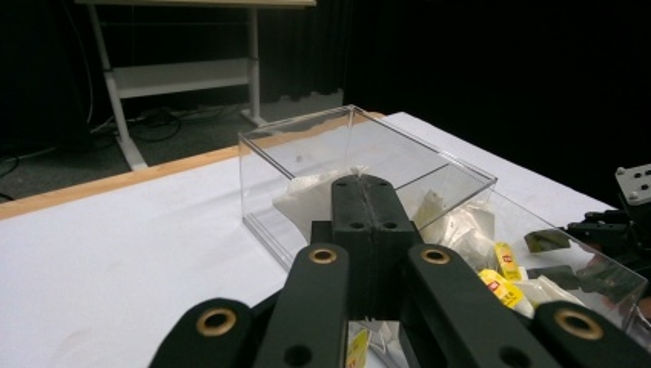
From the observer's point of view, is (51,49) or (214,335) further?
(51,49)

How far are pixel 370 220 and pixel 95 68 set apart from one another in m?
1.97

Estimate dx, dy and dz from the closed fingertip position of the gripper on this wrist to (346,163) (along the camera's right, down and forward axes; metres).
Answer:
(0.018, -0.033, 0.322)

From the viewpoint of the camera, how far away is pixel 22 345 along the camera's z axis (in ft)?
0.78

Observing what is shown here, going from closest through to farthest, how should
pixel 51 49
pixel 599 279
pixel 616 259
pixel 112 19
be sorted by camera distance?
pixel 599 279
pixel 616 259
pixel 51 49
pixel 112 19

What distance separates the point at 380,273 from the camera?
81 mm

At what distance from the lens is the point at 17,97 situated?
4.029 ft

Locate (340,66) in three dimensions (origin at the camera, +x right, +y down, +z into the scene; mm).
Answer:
(117, -851, 2417)

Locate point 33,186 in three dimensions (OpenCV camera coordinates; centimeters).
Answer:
(-116.9, 1.1, 132.4)

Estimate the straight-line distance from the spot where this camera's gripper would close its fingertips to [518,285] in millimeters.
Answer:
214

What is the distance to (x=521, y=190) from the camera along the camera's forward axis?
493 mm

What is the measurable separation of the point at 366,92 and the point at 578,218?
1.14 metres

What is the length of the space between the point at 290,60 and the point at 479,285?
2296 millimetres

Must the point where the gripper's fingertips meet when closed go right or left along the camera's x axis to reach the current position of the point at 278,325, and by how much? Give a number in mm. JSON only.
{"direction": "left", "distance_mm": 18}

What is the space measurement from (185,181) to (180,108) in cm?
184.9

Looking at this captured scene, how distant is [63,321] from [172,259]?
0.09 metres

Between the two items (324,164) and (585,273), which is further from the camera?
(324,164)

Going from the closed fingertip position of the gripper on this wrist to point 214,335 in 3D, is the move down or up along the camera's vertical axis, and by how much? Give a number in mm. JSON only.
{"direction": "down", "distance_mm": 17}

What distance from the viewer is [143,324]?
10.29 inches

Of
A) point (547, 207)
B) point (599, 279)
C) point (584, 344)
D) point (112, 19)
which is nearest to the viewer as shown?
point (584, 344)

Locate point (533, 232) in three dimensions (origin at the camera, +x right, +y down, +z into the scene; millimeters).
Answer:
(173, 40, 272)

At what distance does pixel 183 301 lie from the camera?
0.926ft

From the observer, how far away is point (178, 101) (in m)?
2.04

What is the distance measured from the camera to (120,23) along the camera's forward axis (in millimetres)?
1558

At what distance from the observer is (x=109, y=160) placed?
5.028 ft

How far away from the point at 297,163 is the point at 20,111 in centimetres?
145.7

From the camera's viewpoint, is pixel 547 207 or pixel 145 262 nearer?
pixel 145 262
